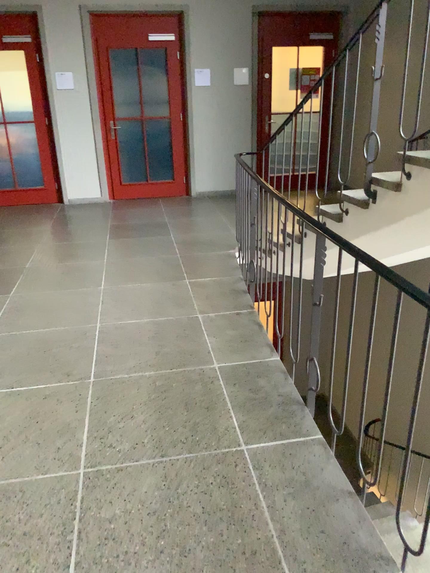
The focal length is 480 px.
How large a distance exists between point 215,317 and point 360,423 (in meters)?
1.61

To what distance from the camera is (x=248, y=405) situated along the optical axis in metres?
2.35

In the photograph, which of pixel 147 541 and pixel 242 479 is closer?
pixel 147 541

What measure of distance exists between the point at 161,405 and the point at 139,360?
459 mm

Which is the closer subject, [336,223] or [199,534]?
[199,534]

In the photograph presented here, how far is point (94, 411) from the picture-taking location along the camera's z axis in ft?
7.60

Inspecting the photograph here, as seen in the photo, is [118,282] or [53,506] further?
[118,282]

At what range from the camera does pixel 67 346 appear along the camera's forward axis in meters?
2.91

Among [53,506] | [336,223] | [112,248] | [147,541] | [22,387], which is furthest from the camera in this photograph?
[112,248]

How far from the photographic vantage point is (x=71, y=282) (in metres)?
3.91

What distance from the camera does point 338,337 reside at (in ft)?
6.17

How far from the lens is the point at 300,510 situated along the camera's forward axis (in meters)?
1.76

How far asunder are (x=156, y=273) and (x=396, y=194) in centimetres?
206

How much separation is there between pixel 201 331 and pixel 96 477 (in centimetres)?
131

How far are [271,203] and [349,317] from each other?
1605 mm

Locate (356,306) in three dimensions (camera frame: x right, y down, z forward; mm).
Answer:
(514, 96, 1720)

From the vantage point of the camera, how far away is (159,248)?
471 cm

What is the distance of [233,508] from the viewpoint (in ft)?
5.81

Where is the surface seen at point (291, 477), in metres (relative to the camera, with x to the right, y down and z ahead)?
(0.31, 0.79, 1.91)

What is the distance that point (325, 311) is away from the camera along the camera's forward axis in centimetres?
205

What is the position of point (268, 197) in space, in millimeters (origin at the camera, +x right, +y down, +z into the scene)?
(370, -564, 3219)

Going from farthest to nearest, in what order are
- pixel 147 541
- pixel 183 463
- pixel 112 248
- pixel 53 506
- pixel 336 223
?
pixel 112 248
pixel 336 223
pixel 183 463
pixel 53 506
pixel 147 541

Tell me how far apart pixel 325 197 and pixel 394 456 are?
211 centimetres
